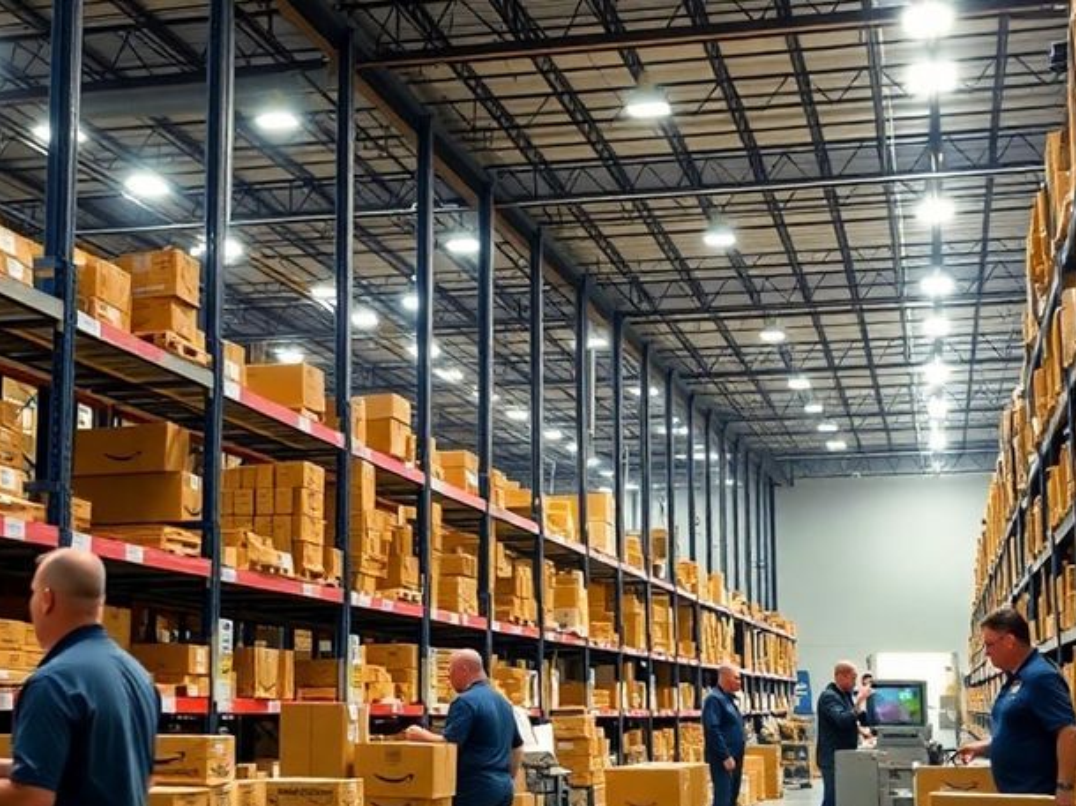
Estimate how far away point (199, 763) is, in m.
7.61
